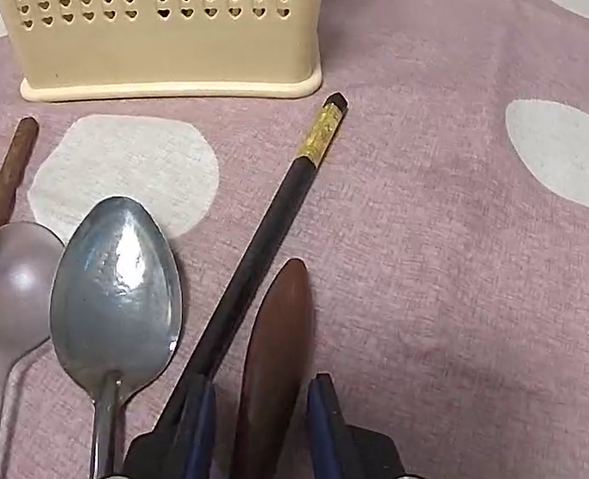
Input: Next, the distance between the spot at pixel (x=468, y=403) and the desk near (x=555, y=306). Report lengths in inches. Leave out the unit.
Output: 1.9
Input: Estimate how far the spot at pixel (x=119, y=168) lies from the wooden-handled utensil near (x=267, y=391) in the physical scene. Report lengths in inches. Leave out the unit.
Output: 3.9
